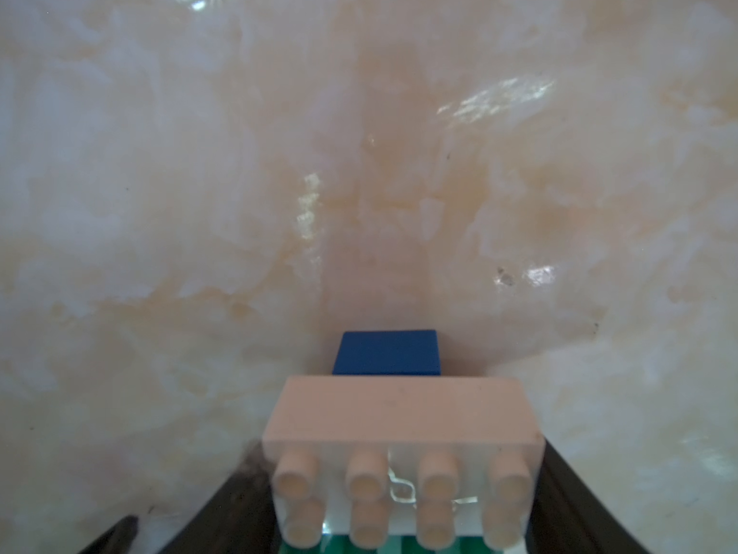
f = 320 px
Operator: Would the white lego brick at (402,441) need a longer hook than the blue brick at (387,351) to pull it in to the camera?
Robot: no
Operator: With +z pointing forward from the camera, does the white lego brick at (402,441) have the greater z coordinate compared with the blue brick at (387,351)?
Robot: no
